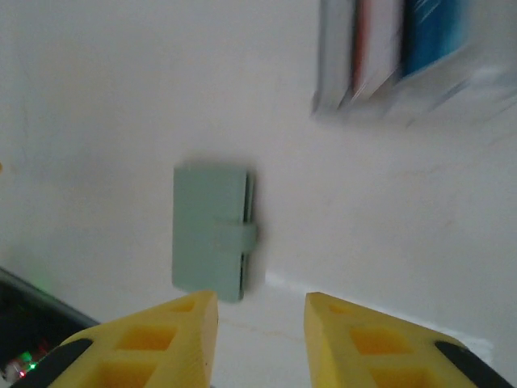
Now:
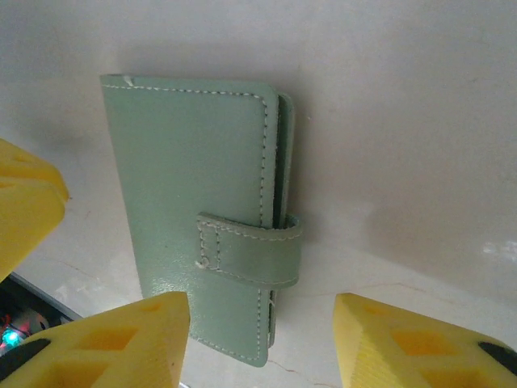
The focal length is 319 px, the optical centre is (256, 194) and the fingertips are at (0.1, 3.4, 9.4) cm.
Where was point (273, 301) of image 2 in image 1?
[243, 261]
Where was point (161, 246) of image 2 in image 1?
[192, 241]
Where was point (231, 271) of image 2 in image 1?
[225, 246]
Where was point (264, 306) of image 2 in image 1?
[236, 265]
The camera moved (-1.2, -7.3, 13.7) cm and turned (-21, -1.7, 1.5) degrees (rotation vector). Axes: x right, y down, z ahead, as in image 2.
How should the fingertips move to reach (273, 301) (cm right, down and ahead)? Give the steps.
Same point in image 1: (243, 261)
Lens distortion: small
Without the rotation = (243, 261) rotated by (21, 1.7, -1.5) degrees = (253, 143)
Parallax in y = 143 - 301 = -158 px
Pixels from centre = 143 - 194 = -51 px
Depth = (focal length * move down - pixels from centre * move ahead) / parallax = (319 * (-7.3) - (-51) * 13.7) / (-158) = (-2328.7 - (-698.7)) / (-158) = -1630 / (-158) = 10.3 cm
Right of the camera = (x - centre x) * depth / focal length = (273 - 256) * 10.3 / 319 = 0.5 cm
Down from the camera = (y - centre y) * depth / focal length = (301 - 194) * 10.3 / 319 = 3.5 cm
From the fingertips = (right, down, depth) - fingertips = (0.5, 3.5, 10.3) - (0.1, 3.4, 9.4) = (0.4, 0.1, 0.9) cm
Between the fingers? maybe
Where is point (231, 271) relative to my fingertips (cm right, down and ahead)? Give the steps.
Same point in image 1: (225, 246)
Lens distortion: small
Without the rotation = (225, 246) rotated by (21, 1.7, -1.5) degrees = (234, 128)
Parallax in y = 128 - 271 = -143 px
Pixels from centre = 128 - 194 = -66 px
Depth = (focal length * move down - pixels from centre * move ahead) / parallax = (319 * (-7.3) - (-66) * 13.7) / (-143) = (-2328.7 - (-904.2)) / (-143) = -1424.5 / (-143) = 10.0 cm
Right of the camera = (x - centre x) * depth / focal length = (231 - 256) * 10.0 / 319 = -0.8 cm
Down from the camera = (y - centre y) * depth / focal length = (271 - 194) * 10.0 / 319 = 2.4 cm
From the fingertips = (right, down, depth) - fingertips = (-0.8, 2.4, 10.0) - (0.1, 3.4, 9.4) = (-0.9, -1.0, 0.6) cm
Between the fingers? maybe
